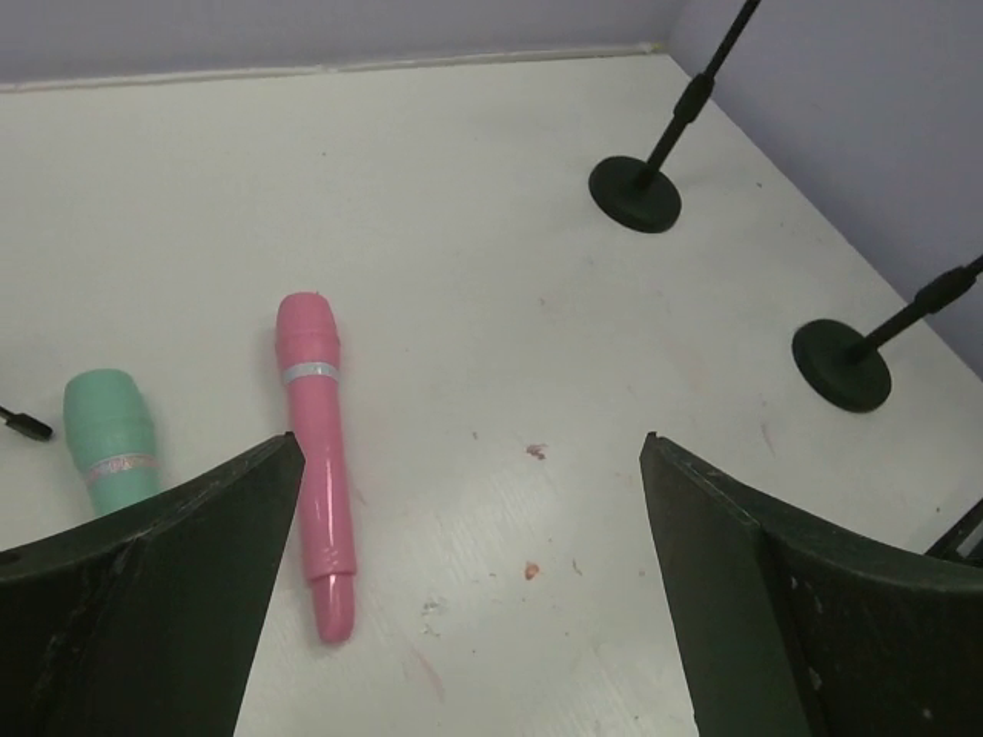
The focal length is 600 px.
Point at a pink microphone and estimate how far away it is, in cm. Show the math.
Position in the image: (309, 349)
Opposite edges: (303, 293), (330, 642)
Size in pixels = √((330 - 303)² + (642 - 293)²) = 350 px
True size ≈ 23.3 cm
Distance = focal length × true size / size in pixels = 600 × 23.3 / 350 = 39.9 cm
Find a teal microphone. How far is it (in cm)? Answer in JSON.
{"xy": [111, 438], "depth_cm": 34.2}
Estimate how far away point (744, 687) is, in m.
0.090
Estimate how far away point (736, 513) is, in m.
0.094
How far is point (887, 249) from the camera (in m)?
0.769
